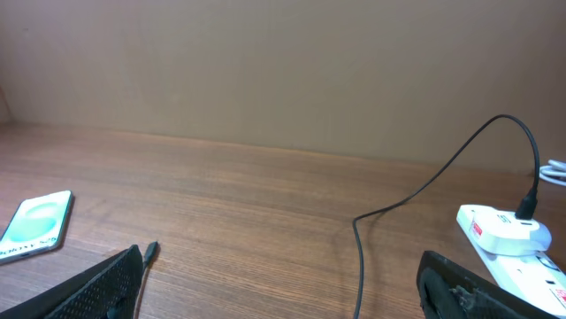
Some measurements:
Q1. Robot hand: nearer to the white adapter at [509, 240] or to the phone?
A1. white adapter

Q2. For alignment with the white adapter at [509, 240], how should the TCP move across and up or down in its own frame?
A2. 24.6 cm to the right, 13.5 cm down

